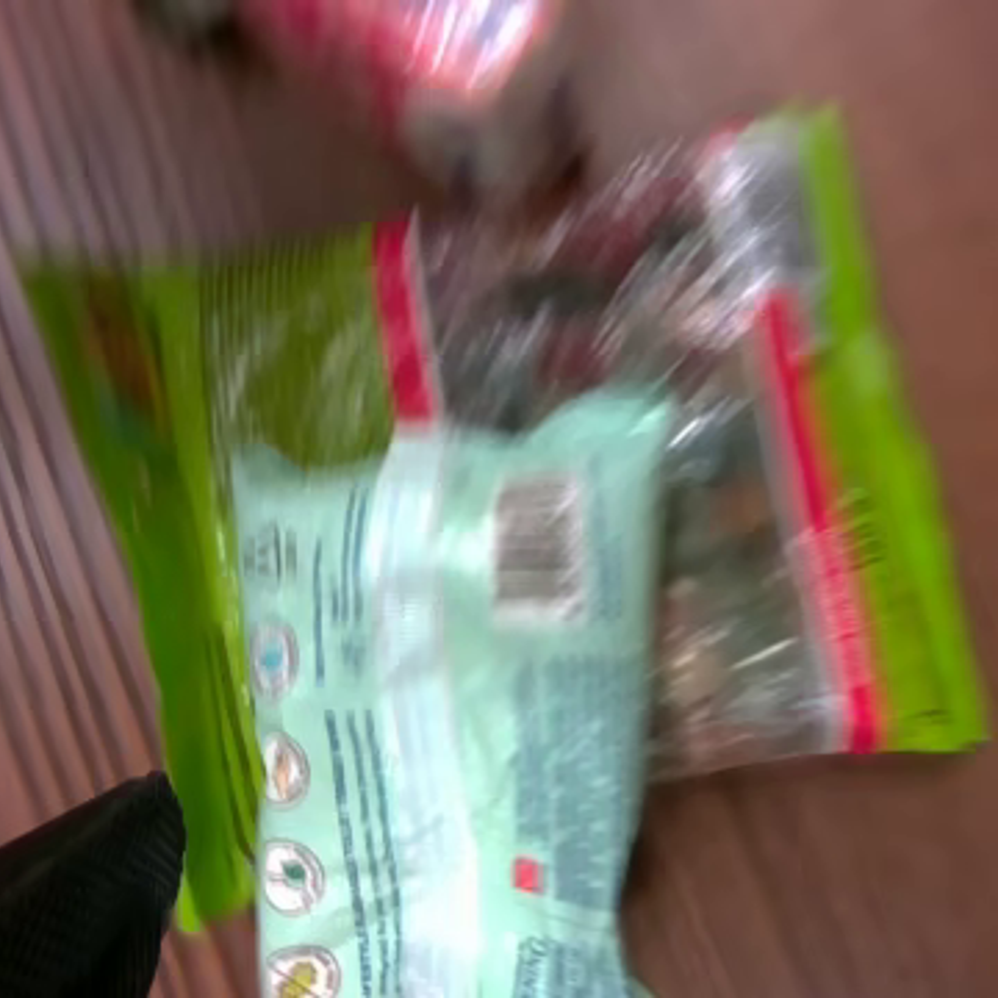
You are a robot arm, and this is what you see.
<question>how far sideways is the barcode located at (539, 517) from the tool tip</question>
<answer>left by 1.3 centimeters</answer>
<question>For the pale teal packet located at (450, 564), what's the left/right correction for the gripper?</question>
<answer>left by 2.7 centimeters</answer>
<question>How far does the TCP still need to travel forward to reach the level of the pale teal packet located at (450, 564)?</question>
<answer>6.1 centimeters</answer>
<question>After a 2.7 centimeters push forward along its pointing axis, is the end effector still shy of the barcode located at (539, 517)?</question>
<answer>yes</answer>
